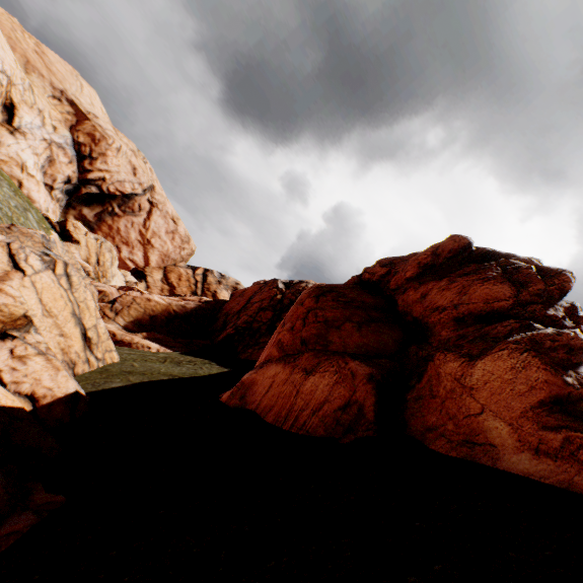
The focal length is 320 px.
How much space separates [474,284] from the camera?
944 centimetres

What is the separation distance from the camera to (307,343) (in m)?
12.4

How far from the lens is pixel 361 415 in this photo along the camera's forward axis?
929cm

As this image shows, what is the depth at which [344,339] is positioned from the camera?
38.9 ft

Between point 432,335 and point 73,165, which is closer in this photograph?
point 432,335

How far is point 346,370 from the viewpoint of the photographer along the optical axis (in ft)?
32.7

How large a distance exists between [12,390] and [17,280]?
16.4 ft

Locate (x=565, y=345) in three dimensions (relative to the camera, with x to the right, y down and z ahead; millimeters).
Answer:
(5615, 1107, 6545)

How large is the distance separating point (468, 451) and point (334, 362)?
445 cm

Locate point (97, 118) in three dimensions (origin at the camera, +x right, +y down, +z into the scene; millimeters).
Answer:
(-29666, -26538, 50514)

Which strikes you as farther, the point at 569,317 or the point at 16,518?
the point at 569,317

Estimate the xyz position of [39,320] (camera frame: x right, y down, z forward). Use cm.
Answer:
(-1111, 131, 1448)

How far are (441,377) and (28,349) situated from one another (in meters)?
15.2

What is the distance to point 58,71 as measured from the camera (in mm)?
49823

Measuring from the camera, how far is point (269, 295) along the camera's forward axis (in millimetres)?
33605

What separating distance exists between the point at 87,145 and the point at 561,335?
57909 millimetres

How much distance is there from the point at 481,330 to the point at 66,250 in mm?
22039

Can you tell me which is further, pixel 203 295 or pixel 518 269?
pixel 203 295

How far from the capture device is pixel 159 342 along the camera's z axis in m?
26.6

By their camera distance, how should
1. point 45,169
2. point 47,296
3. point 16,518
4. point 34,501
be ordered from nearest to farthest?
point 16,518 < point 34,501 < point 47,296 < point 45,169

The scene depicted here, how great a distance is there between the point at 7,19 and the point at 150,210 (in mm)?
29940

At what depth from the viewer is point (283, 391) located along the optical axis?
10.9 m

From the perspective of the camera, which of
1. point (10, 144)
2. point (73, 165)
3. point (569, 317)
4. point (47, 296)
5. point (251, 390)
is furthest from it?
point (73, 165)
